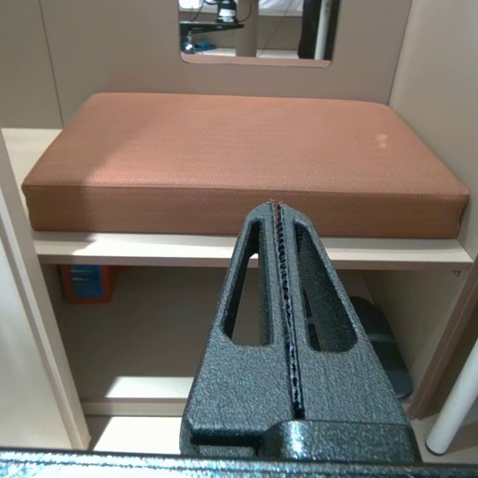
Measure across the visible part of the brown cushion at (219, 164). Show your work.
True size ≈ 67.1 cm
Endpoints: (38, 160), (449, 170)
Size in pixels = √((449 − 38)² + (170 − 160)²) = 411 px
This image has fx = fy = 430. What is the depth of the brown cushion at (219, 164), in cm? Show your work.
Depth = focal length × true size ÷ size in pixels = 430 × 67.1 ÷ 411 = 70.2 cm
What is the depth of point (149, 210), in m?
0.657
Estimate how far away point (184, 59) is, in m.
0.949
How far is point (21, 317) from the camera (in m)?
0.576
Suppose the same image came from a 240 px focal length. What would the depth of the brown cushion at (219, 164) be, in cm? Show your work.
Depth = focal length × true size ÷ size in pixels = 240 × 67.1 ÷ 411 = 39.2 cm
